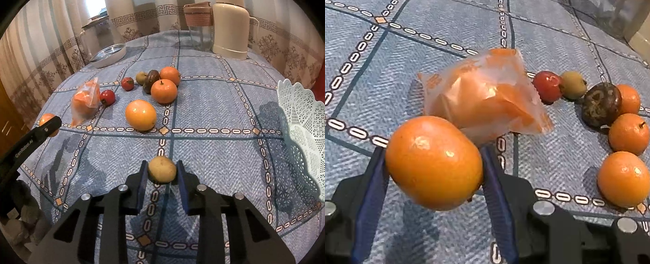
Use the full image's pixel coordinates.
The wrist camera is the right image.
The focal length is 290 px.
the spot at pixel (399, 212) z-depth (centimetres):
14.6
the spot at pixel (348, 203)–the spot at pixel (515, 184) distance (centimetres):
5.3
range to the spot at pixel (515, 184) (centimetres):
9.5
